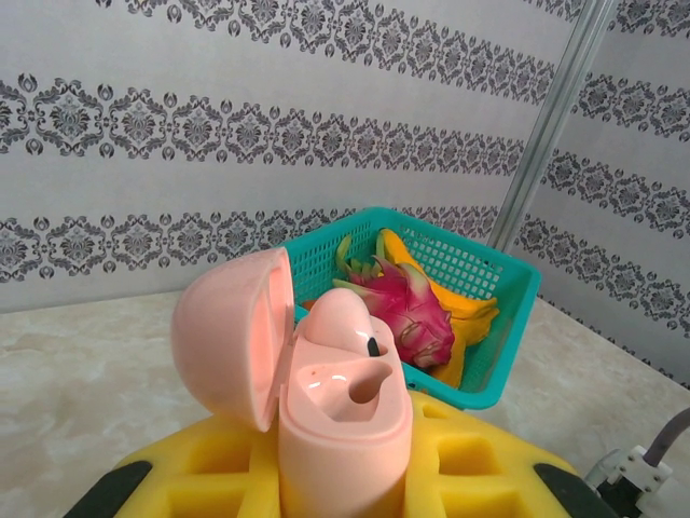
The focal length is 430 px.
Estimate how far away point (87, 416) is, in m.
0.35
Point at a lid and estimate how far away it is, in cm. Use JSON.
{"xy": [232, 336], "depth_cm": 6.0}
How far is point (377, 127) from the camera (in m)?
0.60
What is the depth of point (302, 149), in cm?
54.9
